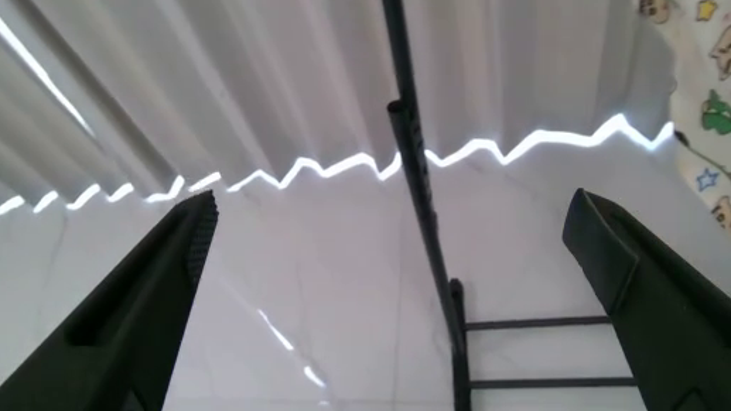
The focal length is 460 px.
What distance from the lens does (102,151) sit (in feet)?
4.962

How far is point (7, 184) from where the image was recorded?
1639 mm

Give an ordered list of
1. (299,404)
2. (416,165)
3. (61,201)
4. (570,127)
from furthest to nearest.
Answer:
(61,201) → (570,127) → (299,404) → (416,165)

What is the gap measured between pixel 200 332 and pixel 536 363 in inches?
34.39

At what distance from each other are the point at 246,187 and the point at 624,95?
45.98 inches

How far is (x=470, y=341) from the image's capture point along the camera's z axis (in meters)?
1.093

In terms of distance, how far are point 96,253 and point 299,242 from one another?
2.326 feet

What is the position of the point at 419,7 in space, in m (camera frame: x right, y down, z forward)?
(0.128, -0.473, 1.116)

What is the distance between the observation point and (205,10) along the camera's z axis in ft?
3.732

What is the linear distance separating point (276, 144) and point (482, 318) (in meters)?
0.817

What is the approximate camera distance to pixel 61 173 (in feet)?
5.227

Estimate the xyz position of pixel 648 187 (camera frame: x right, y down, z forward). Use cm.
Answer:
(75.6, -4.9, 124.4)

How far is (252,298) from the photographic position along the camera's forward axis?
1288 mm

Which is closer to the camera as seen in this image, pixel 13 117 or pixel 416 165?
pixel 416 165

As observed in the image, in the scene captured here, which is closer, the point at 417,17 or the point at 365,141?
the point at 417,17

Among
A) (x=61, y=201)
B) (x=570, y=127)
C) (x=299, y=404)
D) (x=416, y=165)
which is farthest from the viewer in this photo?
(x=61, y=201)

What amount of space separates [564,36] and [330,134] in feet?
2.288

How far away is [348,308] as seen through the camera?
121.4 centimetres

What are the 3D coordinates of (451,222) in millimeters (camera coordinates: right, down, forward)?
(242, 49, 1308)

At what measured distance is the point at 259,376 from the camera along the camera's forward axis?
1.151 metres

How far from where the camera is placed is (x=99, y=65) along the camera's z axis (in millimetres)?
1252

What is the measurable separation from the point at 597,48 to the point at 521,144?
0.339m

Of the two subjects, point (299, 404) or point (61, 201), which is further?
point (61, 201)
